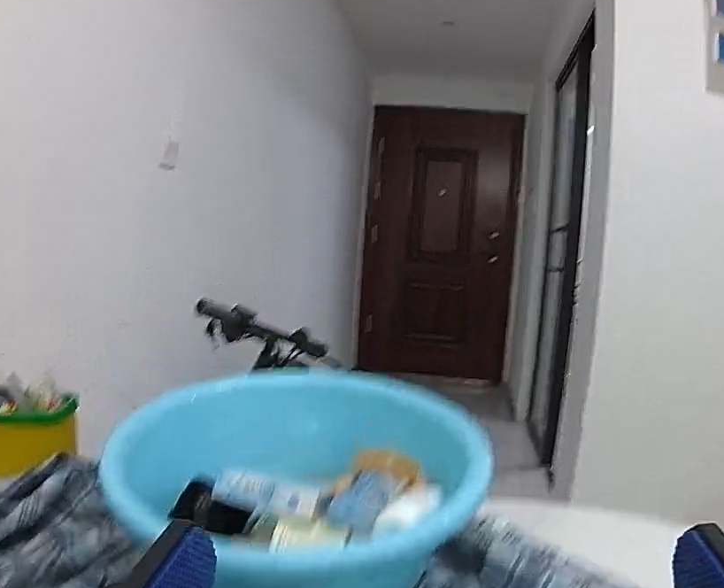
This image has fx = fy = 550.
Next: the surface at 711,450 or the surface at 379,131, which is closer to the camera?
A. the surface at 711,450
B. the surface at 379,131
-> A. the surface at 711,450
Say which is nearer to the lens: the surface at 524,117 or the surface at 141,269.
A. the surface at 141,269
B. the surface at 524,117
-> A. the surface at 141,269
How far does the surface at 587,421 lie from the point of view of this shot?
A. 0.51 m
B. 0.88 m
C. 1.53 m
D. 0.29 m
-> C. 1.53 m
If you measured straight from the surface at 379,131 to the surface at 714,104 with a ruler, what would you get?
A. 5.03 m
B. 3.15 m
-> B. 3.15 m
